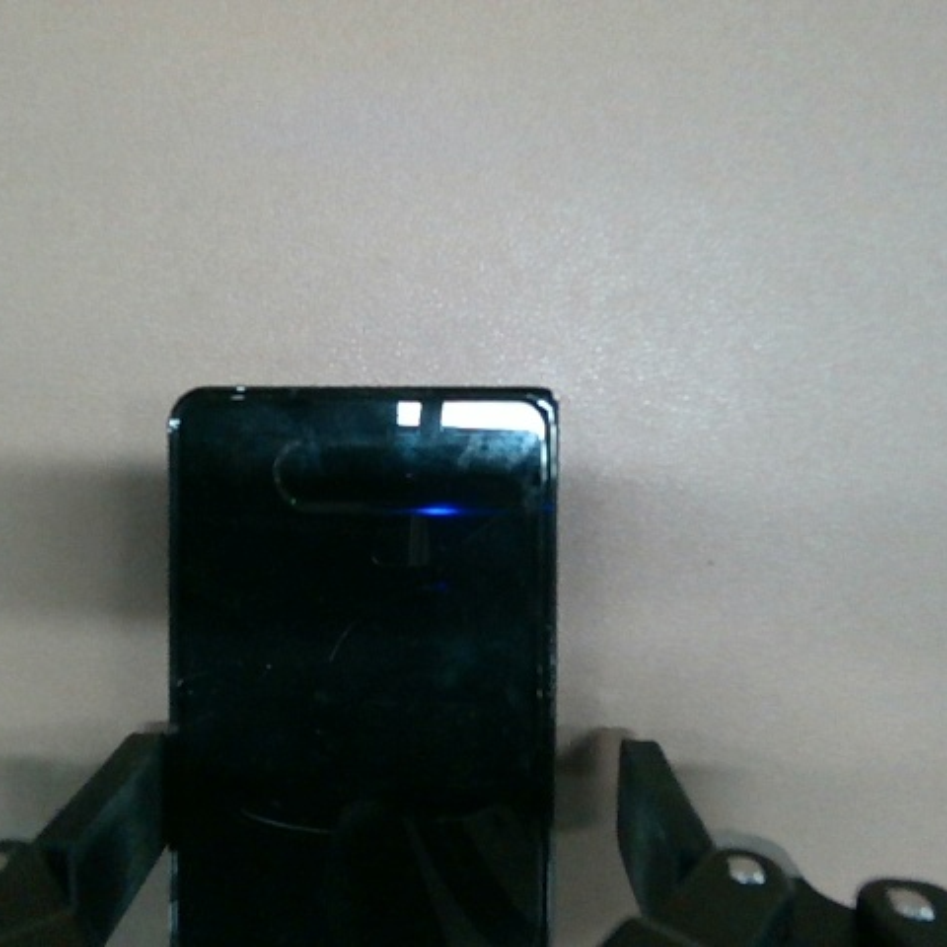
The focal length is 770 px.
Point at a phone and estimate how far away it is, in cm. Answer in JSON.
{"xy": [364, 531], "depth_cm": 13.7}
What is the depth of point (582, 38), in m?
0.15
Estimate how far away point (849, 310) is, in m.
0.15
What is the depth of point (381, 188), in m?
0.15
